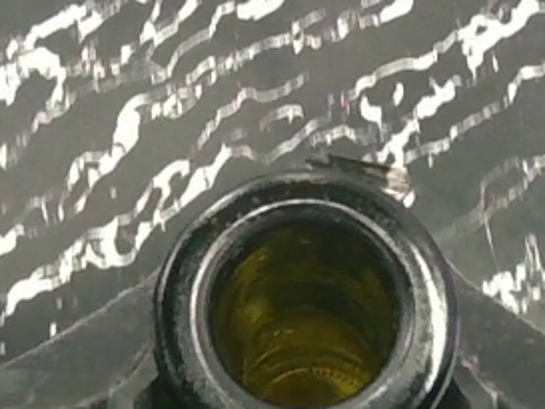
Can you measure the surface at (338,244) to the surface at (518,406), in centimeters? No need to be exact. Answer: 4 centimeters
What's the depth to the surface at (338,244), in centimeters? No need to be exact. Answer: 10 centimeters
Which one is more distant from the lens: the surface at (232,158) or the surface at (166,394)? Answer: the surface at (232,158)
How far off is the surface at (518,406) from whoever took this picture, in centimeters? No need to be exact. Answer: 7 centimeters
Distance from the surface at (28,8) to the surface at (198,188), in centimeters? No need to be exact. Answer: 19 centimeters
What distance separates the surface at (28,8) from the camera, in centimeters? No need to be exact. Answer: 54 centimeters
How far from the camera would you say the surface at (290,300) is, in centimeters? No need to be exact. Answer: 11 centimeters
